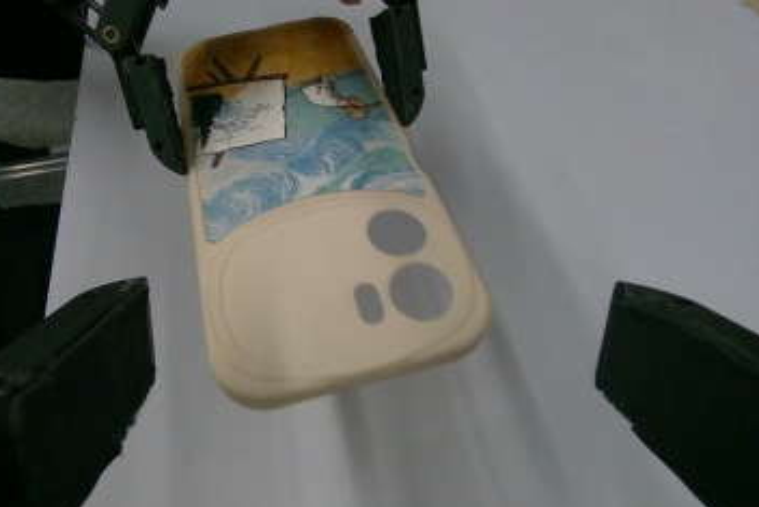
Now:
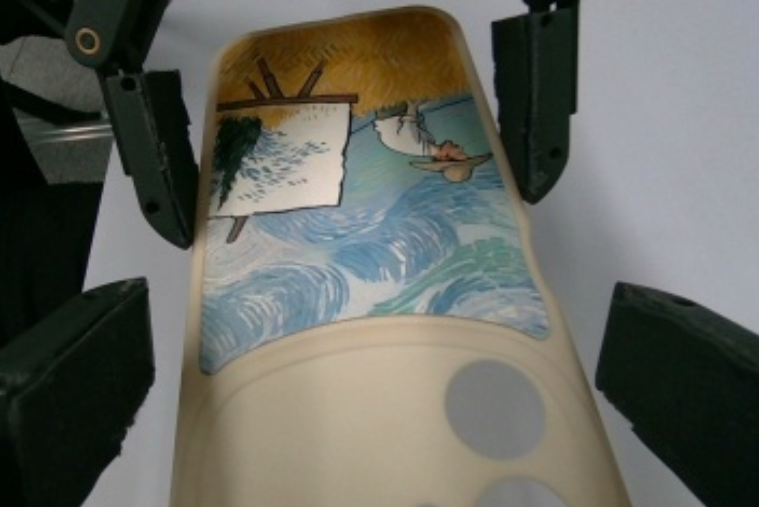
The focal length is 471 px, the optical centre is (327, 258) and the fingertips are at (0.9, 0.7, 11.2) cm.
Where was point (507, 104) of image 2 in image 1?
[386, 69]
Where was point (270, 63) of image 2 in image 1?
[221, 59]
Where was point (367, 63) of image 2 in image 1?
[291, 54]
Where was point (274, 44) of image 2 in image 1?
[222, 46]
